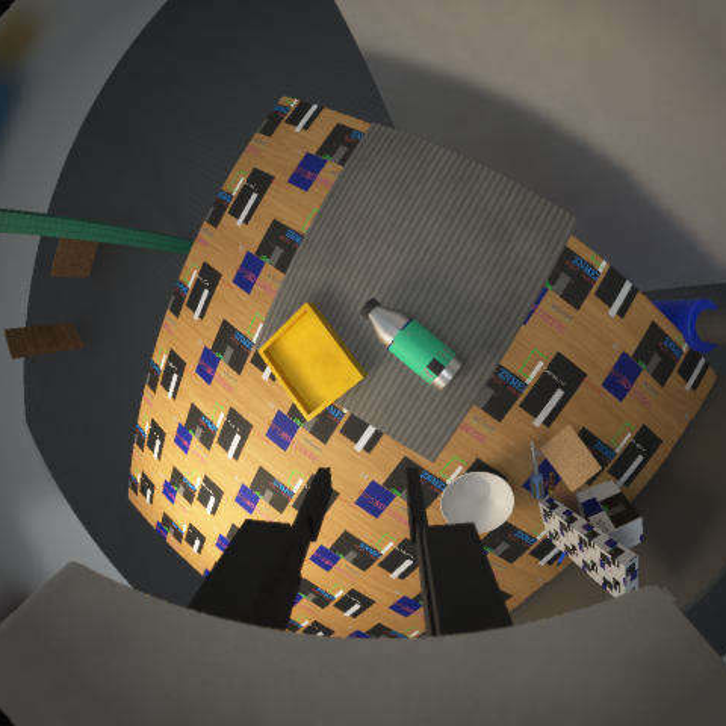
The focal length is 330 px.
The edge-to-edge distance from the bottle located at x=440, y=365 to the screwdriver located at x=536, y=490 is 16 centimeters.
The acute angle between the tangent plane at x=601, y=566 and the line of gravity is 20°.
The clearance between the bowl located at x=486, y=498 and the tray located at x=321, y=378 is 20 centimeters.
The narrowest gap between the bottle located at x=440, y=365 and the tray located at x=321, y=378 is 5 centimeters.
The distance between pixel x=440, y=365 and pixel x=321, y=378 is 20 centimeters.
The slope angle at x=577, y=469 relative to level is 16°.
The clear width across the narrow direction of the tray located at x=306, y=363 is 11 centimeters.
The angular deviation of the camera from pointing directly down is 19°.
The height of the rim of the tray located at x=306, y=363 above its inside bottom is 2 centimeters.
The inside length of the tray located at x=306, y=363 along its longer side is 13 centimeters.
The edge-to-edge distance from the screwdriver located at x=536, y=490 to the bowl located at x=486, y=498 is 4 centimeters.
